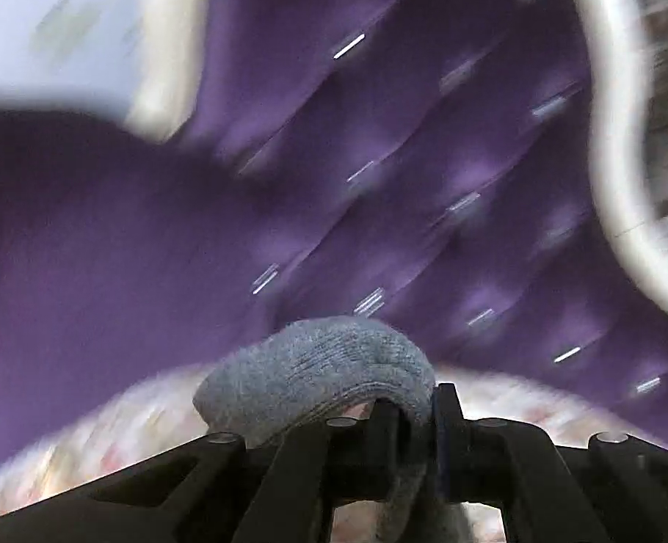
Question: Is the point at (349, 266) or is the point at (9, 495) the farther one from the camera? Answer in a sentence.
Answer: It would be the point at (349, 266).

Question: Find the distance between the point at (145, 92) and the camera. A rough figure will do. Answer in a sentence.
Answer: Its depth is about 0.41m.

Question: How far off is the point at (230, 9) from whoever took this picture? A rough figure will do. Tell me briefly.
Answer: 0.39m, roughly.

Question: Tell me the distance from the viewpoint to the point at (444, 221). A rough figure will do. Tell me briefly.
Answer: Approximately 0.49m.

Question: Estimate how far from the lens the point at (571, 392) is. A rough figure will do. Tell me briefly.
Answer: Looks like 0.51m.

Question: Say the depth of the point at (274, 194). A rough figure will do. Answer in a sentence.
Answer: That's 0.46m.

